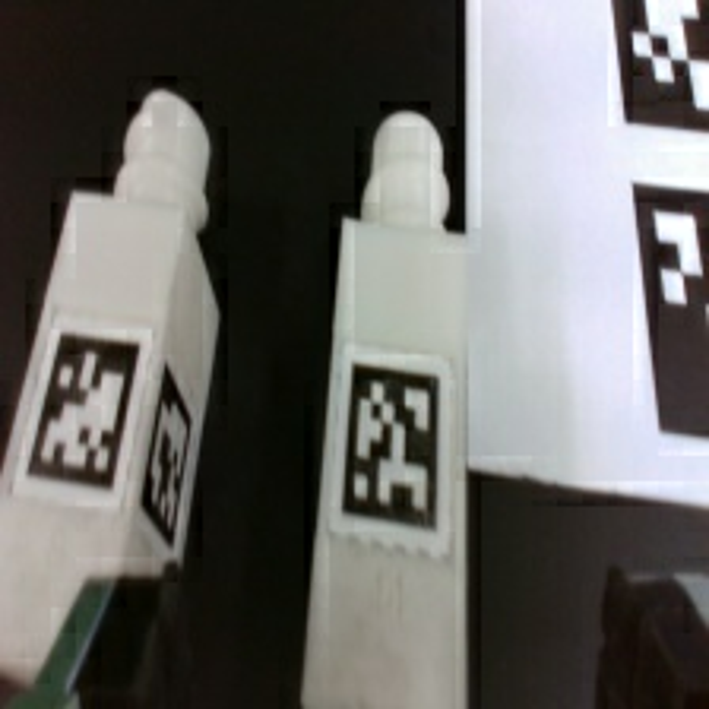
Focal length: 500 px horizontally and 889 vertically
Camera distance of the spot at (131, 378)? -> 4.5 in.
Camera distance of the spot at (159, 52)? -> 7.2 in.
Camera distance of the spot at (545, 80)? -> 6.9 in.
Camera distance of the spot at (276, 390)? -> 5.7 in.
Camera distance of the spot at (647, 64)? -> 6.9 in.
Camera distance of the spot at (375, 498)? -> 4.1 in.
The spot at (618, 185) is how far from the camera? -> 6.4 in.
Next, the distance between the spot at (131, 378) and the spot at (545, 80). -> 5.6 in.
